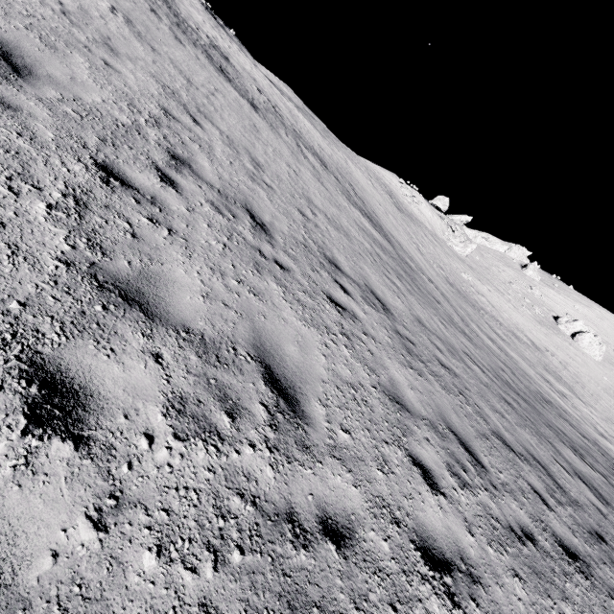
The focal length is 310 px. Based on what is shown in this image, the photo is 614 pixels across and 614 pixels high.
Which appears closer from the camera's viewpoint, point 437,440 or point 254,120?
point 437,440

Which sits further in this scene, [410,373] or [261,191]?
[261,191]

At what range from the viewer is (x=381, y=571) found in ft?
8.46

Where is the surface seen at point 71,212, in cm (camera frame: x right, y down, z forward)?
(-237, -95, 309)

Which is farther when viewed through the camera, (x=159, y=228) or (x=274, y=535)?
(x=159, y=228)

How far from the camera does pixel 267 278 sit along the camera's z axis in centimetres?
492

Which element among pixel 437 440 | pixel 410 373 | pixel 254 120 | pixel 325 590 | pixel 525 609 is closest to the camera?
pixel 325 590

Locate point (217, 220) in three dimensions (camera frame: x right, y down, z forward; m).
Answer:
(-1.51, -1.47, 5.18)

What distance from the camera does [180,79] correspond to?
9531mm

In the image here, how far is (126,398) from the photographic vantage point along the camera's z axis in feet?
7.22

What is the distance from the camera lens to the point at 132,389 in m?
2.27

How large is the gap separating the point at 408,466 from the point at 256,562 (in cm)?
250

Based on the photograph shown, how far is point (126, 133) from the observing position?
5141 millimetres

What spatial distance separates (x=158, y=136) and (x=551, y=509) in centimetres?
1059

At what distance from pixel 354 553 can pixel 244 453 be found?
1234 millimetres

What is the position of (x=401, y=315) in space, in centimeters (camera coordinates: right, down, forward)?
(281, 24, 913)

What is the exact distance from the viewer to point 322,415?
137 inches

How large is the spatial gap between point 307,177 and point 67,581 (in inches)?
538

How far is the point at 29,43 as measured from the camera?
493cm

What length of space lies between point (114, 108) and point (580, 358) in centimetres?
5354

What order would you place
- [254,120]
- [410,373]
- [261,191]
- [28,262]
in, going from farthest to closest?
1. [254,120]
2. [261,191]
3. [410,373]
4. [28,262]

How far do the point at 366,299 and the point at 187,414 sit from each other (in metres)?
5.94

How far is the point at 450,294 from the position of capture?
2459 centimetres
